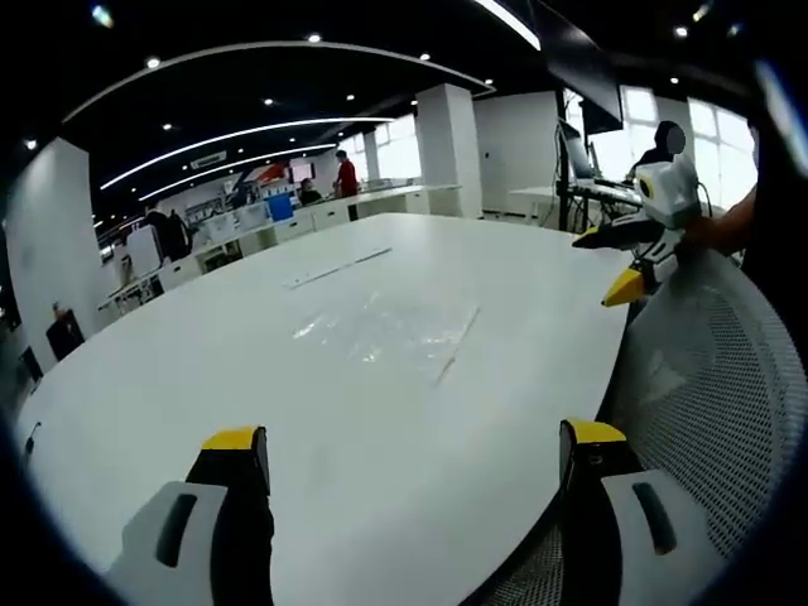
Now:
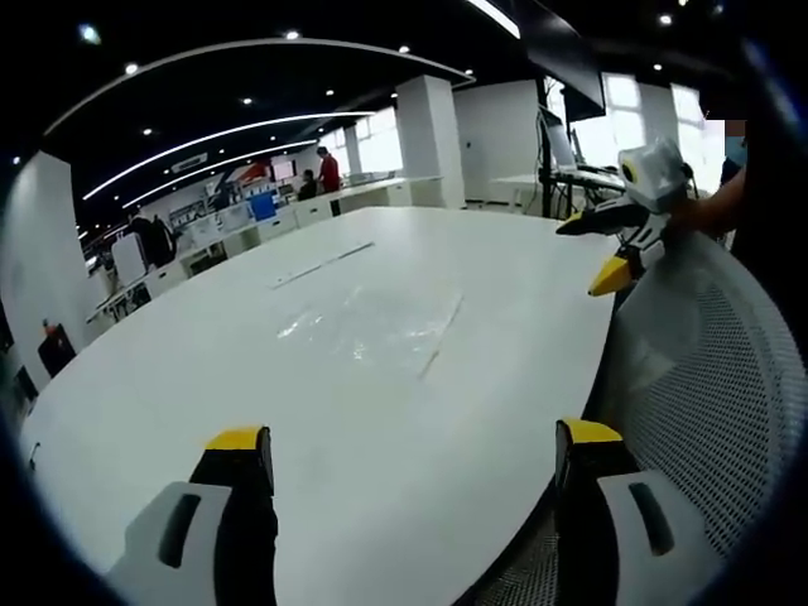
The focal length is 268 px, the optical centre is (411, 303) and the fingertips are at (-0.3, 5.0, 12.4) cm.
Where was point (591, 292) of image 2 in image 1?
[604, 302]
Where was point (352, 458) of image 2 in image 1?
[360, 461]
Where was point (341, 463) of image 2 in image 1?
[348, 465]
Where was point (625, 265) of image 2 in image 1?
[639, 277]
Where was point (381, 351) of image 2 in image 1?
[396, 356]
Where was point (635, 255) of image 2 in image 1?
[649, 268]
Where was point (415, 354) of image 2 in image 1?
[430, 361]
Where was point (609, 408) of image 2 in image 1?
[619, 422]
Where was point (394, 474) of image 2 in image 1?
[403, 477]
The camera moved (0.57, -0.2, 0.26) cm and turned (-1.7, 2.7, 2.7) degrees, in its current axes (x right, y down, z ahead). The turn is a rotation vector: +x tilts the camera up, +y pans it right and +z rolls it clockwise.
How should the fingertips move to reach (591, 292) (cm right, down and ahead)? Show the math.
Match in image 1: (604, 302)
Lens distortion: too large to triangulate
Depth by eye ≈ 22.0 cm
Right of the camera ≈ 17.7 cm
Down from the camera ≈ -1.1 cm
From the fingertips = (right, down, depth) - fingertips = (17.7, -1.1, 22.0) - (-0.3, 5.0, 12.4) = (18.0, -6.1, 9.6) cm
Between the fingers? no
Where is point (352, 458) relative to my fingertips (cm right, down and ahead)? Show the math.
Match in image 1: (360, 461)
Lens distortion: too large to triangulate
Depth by eye ≈ 19.3 cm
Right of the camera ≈ -4.9 cm
Down from the camera ≈ 13.0 cm
From the fingertips = (right, down, depth) - fingertips = (-4.9, 13.0, 19.3) - (-0.3, 5.0, 12.4) = (-4.6, 8.0, 6.9) cm
Between the fingers? no
